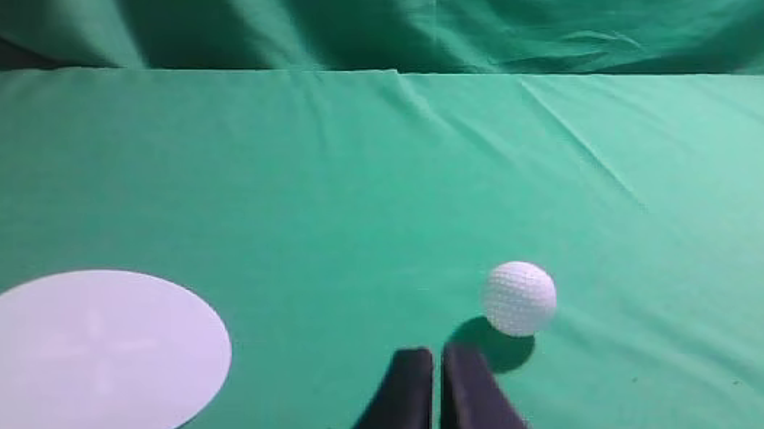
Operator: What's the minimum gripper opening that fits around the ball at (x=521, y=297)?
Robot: 3.9cm
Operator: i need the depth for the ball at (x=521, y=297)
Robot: 36.8cm
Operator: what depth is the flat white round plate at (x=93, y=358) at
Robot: 33.3cm
